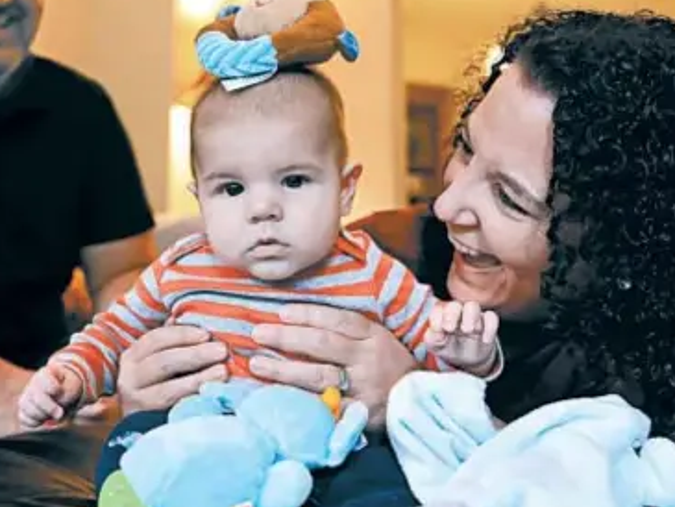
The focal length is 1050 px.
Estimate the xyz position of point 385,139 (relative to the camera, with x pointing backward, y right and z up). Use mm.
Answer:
(-1265, 57, 137)

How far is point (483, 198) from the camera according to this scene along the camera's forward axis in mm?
783

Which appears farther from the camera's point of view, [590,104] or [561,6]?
[561,6]

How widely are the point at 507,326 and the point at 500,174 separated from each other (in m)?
0.22

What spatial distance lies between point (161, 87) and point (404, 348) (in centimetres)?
181

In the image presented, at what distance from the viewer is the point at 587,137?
750mm

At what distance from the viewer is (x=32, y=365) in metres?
1.41

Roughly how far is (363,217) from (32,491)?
0.50 meters

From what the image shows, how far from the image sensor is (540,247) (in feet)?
2.55

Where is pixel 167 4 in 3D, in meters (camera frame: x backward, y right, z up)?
(-2.47, -0.41, 0.59)

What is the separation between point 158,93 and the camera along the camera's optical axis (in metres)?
2.47

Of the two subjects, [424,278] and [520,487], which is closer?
[520,487]

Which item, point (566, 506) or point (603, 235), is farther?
point (603, 235)

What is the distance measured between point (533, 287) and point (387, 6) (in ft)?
4.29

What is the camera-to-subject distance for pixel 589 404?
2.24ft

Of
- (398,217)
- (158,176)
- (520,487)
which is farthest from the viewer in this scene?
(158,176)

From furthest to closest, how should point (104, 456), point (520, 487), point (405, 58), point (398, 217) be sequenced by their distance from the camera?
point (405, 58) → point (398, 217) → point (104, 456) → point (520, 487)

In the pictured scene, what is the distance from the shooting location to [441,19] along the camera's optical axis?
8.57 feet

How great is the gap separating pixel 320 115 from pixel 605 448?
0.96 feet

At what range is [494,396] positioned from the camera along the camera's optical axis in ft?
3.13

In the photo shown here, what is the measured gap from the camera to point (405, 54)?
2.04 m

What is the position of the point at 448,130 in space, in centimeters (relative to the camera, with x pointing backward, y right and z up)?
(-97, 10, 11)

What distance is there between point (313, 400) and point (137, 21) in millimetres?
1956
